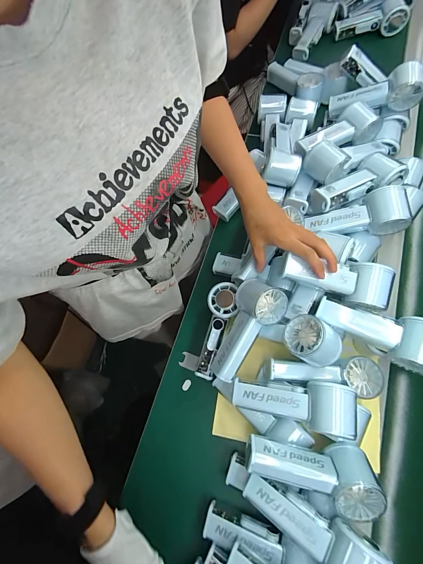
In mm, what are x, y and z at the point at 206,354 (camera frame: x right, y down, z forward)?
(-10, 115, 442)

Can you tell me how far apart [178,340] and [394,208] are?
1.308 ft

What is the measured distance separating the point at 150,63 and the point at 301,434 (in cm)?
44.2

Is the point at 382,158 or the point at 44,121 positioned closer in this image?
the point at 44,121

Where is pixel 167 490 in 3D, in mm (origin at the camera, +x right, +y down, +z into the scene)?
(-66, 309, 410)

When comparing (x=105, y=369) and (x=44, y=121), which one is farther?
(x=105, y=369)

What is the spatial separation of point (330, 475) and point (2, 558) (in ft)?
1.395

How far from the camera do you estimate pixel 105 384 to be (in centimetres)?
113.4

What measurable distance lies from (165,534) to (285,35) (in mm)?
1059

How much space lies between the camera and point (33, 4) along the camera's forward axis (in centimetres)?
12.9

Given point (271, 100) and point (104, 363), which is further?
point (104, 363)

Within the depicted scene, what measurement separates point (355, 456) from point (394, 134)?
552mm

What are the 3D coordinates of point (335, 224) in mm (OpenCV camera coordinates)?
(199, -93, 451)

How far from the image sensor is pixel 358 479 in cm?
32.7

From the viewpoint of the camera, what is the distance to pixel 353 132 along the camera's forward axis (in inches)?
19.62

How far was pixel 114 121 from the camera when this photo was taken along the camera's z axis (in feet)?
0.621

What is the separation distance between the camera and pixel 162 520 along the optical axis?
1.289ft

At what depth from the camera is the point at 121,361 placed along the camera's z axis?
1182 millimetres

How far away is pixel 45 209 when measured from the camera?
0.173 m

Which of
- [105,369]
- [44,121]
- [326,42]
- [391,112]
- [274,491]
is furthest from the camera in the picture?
[105,369]

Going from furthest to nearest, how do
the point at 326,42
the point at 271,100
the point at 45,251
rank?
the point at 326,42 → the point at 271,100 → the point at 45,251

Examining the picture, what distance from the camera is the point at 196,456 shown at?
16.75 inches

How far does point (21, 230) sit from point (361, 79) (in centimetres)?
68.5
